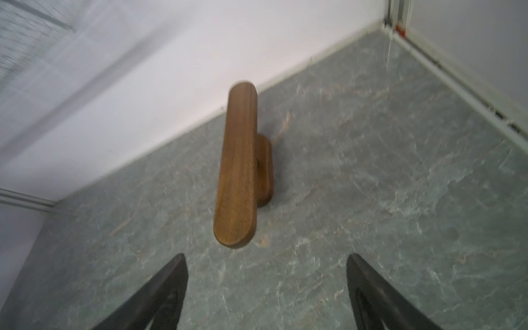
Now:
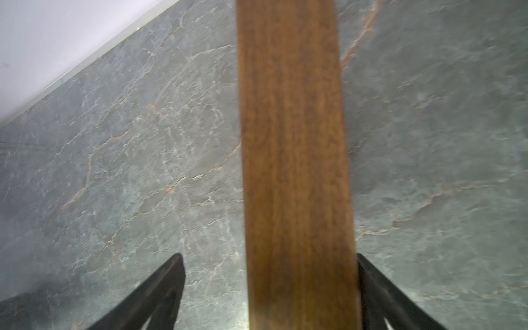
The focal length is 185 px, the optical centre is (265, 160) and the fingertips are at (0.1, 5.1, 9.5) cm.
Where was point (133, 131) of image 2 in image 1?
[173, 180]
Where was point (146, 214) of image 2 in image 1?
[168, 226]
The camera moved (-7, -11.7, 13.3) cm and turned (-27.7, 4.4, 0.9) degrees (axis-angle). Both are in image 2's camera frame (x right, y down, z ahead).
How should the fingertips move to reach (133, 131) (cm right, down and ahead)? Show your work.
Same point in image 1: (173, 180)
Lens distortion: small, but non-square pixels can throw off triangulation
Depth by eye: about 24.2 cm
Right of the camera: about -17.2 cm
Down from the camera: about -3.6 cm
From the fingertips = (right, down, depth) - fingertips = (-17.2, -3.6, 24.2) - (0.1, 5.1, 9.5) = (-17.3, -8.7, 14.7) cm
If I closed now, would that point be between the fingertips? no
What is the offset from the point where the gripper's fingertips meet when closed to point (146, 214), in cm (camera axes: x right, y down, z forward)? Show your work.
Same point in image 1: (168, 226)
Lens distortion: small
Without the rotation = (168, 226) rotated by (27.7, -4.4, -0.9) degrees = (155, 136)
Shift in y = 136 - 214 = -78 px
Pixels from centre = 136 - 160 = -24 px
Depth = (focal length * move down - pixels from centre * move ahead) / shift = (185 * (-11.7) - (-24) * 13.3) / (-78) = (-2164.5 - (-319.2)) / (-78) = -1845.3 / (-78) = 23.7 cm
Right of the camera: about -15.3 cm
Down from the camera: about 6.4 cm
From the fingertips = (right, down, depth) - fingertips = (-15.3, 6.4, 23.7) - (0.1, 5.1, 9.5) = (-15.4, 1.3, 14.2) cm
If I closed now, would that point be between the fingertips? no
